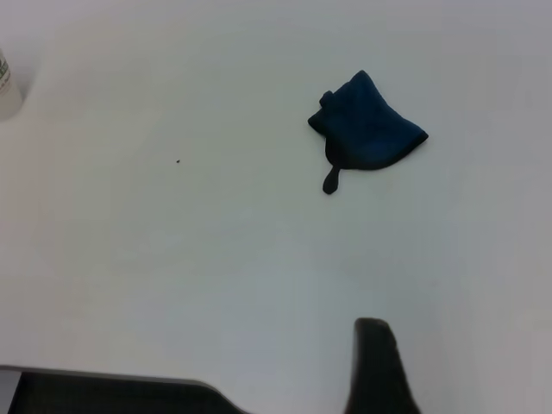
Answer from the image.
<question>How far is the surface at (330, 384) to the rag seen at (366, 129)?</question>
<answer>28.6 centimetres</answer>
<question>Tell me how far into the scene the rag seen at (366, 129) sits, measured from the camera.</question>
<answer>59.8 centimetres</answer>
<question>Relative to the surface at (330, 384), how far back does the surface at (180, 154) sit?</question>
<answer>14.4 centimetres</answer>
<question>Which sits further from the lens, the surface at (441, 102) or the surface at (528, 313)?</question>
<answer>the surface at (441, 102)</answer>
